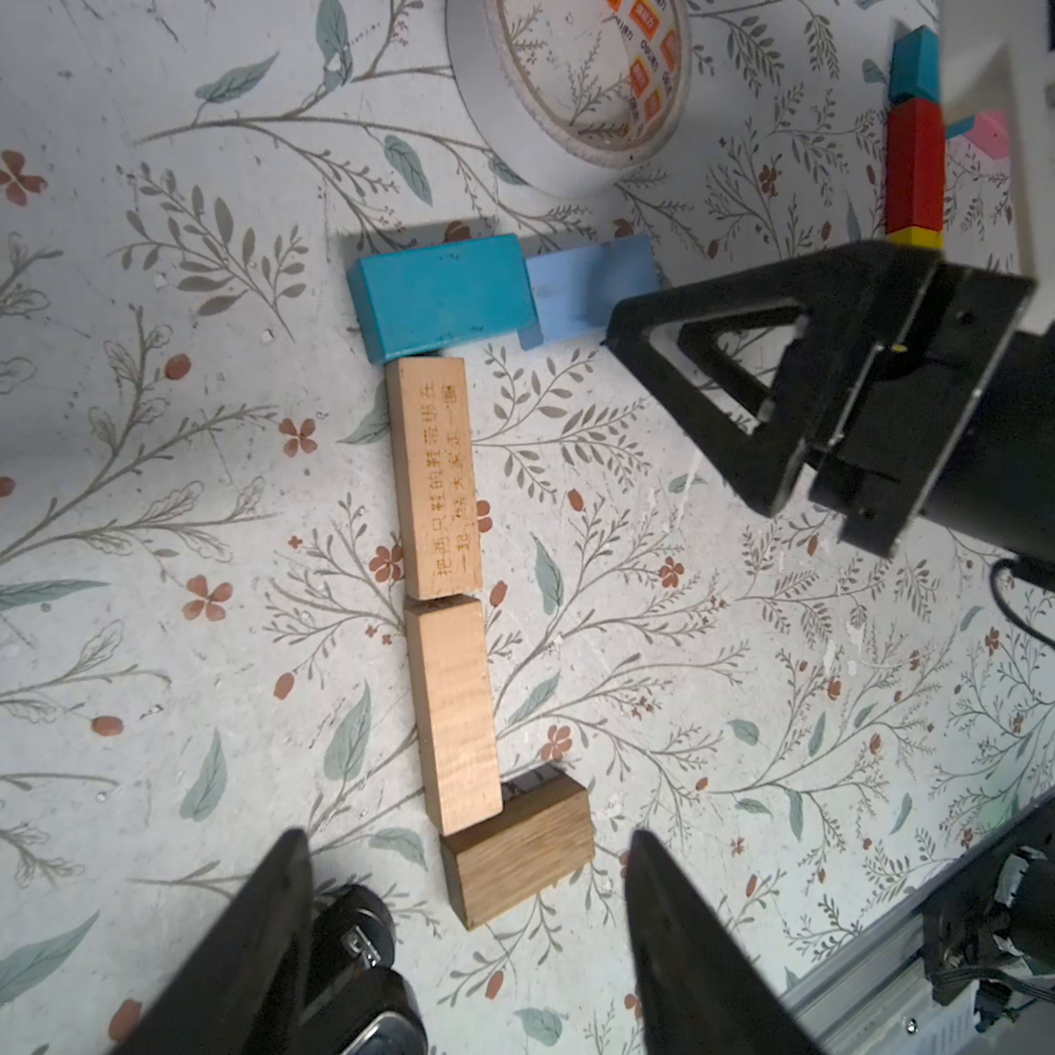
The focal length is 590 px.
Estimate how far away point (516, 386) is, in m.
0.22
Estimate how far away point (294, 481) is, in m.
0.19
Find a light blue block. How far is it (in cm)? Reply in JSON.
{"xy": [586, 288], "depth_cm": 21.5}
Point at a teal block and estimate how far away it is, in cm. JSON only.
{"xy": [446, 297], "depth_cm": 19.1}
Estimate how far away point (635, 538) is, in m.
0.25
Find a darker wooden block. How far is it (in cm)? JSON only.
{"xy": [518, 849], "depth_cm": 21.8}
